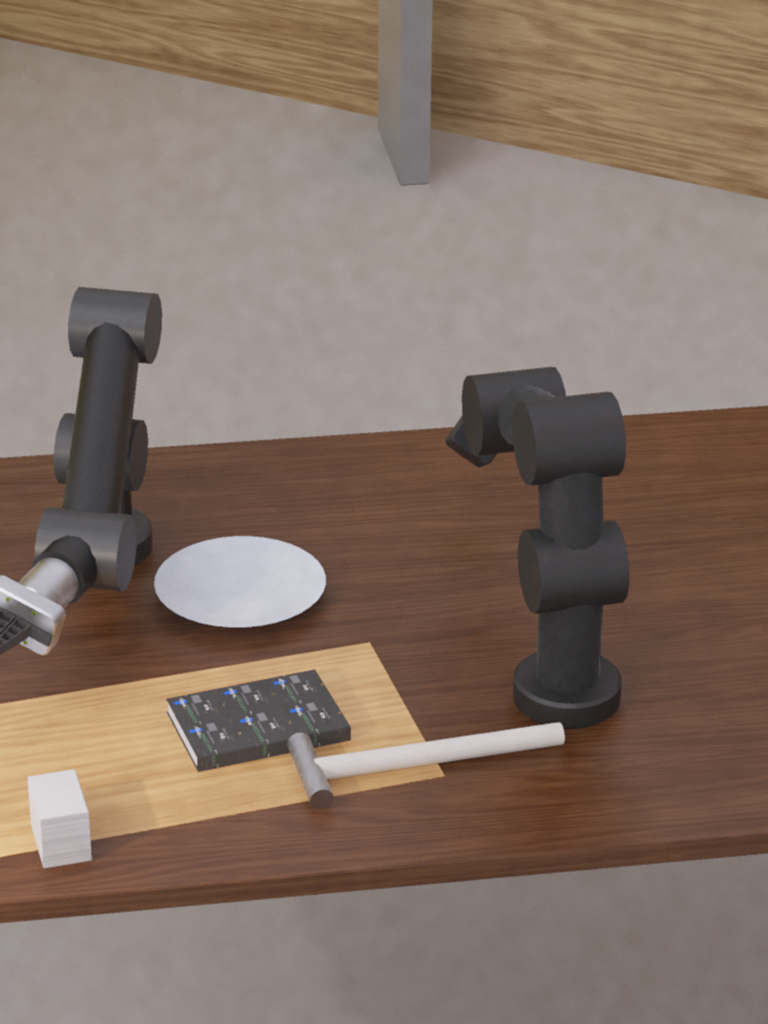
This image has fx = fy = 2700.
Between the spot at pixel (163,439) and the block near (59,818), what's closest to the camera?
Answer:
The block near (59,818) is closer.
Compute the depth of the hammer near (409,756) in camera coordinates. No need to be exact.
Answer:
I'd say 3.0 metres.
camera to the book near (256,719) distance pls
No need to be exact.
Answer:
3.1 metres, roughly.
Estimate the true distance between the book near (256,719) and the hammer near (409,756). No need to be exact.
Answer:
Just about 0.2 metres.
How much distance separates the camera from the spot at pixel (682,612)? No need to be exact.
Answer:
Roughly 3.3 metres from the viewpoint.
